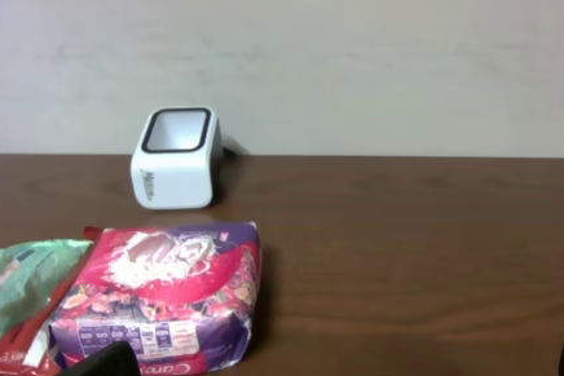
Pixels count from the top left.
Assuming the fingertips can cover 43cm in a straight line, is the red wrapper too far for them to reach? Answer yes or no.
No
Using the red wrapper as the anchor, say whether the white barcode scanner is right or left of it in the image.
Right
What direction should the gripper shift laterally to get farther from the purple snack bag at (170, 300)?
Right
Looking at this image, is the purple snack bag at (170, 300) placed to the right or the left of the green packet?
Right
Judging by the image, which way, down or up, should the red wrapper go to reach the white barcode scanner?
Up
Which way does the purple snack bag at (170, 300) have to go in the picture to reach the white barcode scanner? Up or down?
Up
